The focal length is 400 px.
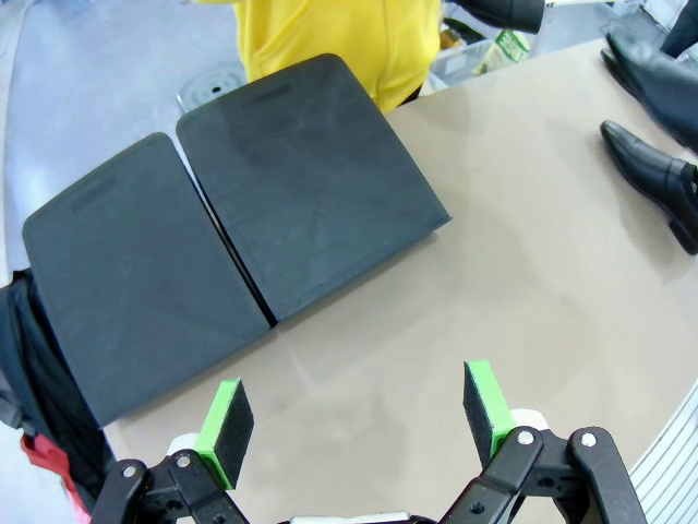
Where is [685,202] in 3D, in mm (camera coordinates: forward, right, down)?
(435, 500, -99)

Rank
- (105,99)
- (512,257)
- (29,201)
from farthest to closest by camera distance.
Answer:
(105,99) > (29,201) > (512,257)

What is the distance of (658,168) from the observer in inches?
18.28

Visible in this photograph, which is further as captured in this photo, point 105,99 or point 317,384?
point 105,99

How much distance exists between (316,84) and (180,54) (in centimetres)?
194.7

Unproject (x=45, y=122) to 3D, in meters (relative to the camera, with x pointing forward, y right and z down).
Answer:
(1.682, -1.779, -0.845)

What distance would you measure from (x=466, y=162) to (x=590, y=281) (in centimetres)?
23.6

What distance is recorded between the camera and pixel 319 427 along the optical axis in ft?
1.292

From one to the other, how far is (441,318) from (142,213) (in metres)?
0.347

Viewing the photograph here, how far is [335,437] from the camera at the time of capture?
390 mm

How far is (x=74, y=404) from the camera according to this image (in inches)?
26.42

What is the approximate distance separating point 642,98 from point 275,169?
0.426 metres

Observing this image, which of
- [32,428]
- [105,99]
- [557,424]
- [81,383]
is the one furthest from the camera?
[105,99]

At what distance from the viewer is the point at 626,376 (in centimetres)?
40.9

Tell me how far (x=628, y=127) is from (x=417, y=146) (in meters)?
0.432

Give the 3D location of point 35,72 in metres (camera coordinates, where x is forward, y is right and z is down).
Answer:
(1.876, -2.234, -1.383)

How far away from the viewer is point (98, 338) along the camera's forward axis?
34.4 centimetres

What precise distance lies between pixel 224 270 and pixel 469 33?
6.563ft

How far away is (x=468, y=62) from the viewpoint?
174.2 centimetres

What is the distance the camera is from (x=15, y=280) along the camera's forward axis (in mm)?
613

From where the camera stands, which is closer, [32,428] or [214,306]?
[214,306]

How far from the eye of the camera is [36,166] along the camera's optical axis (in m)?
1.574

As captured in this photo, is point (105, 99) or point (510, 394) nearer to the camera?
point (510, 394)
